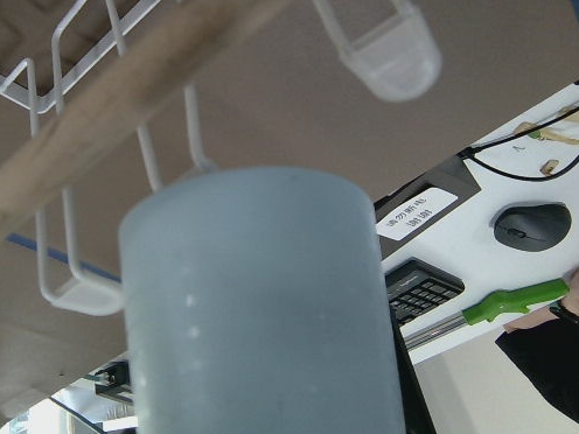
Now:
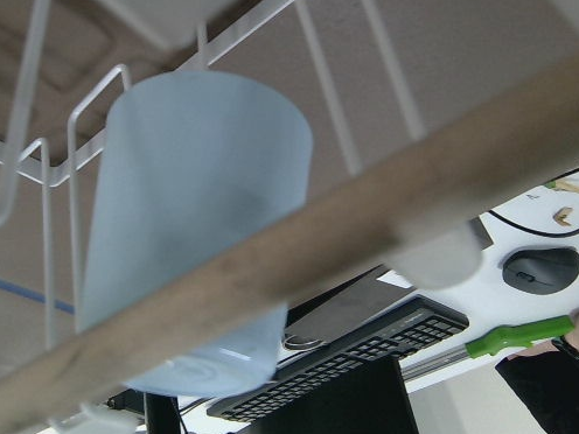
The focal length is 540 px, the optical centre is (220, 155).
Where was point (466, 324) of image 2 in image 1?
[462, 288]
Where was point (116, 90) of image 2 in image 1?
[99, 9]
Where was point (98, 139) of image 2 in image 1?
[84, 62]
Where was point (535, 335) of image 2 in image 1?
[531, 299]
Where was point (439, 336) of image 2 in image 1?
[435, 301]
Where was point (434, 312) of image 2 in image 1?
[429, 274]
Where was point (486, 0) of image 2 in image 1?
out of view
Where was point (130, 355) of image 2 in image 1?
[101, 111]
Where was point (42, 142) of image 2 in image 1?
[28, 64]
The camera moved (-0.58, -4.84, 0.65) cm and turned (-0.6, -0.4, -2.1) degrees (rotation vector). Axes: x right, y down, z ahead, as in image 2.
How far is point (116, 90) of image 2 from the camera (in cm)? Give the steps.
In image 1: (99, 9)
Lens distortion: small
With the camera's turn undone = (99, 9) rotated by (0.6, 0.4, 2.1) degrees = (108, -1)
Parallax in y = -1 - 90 = -91 px
Pixels from centre = -1 - 155 = -156 px
Depth = (focal length × move down - pixels from centre × move ahead) / parallax = (540 × (-4.84) - (-156) × 0.65) / (-91) = (-2613.6 - (-101.4)) / (-91) = -2512.2 / (-91) = 27.6 cm
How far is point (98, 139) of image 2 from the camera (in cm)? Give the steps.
In image 1: (84, 62)
Lens distortion: small
With the camera's turn undone = (84, 62) rotated by (0.6, 0.4, 2.1) degrees = (91, 51)
Parallax in y = 51 - 139 = -88 px
Pixels from centre = 51 - 155 = -104 px
Depth = (focal length × move down - pixels from centre × move ahead) / parallax = (540 × (-4.84) - (-104) × 0.65) / (-88) = (-2613.6 - (-67.6)) / (-88) = -2546 / (-88) = 28.9 cm
